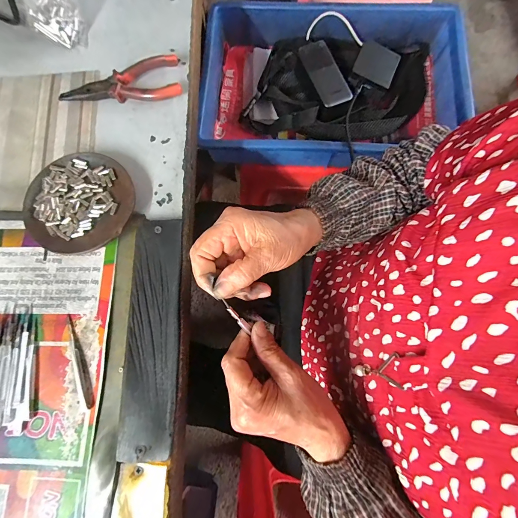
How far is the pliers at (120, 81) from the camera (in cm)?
33.2
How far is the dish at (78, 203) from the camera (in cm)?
29.7
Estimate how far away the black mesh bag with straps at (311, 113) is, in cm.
50.5
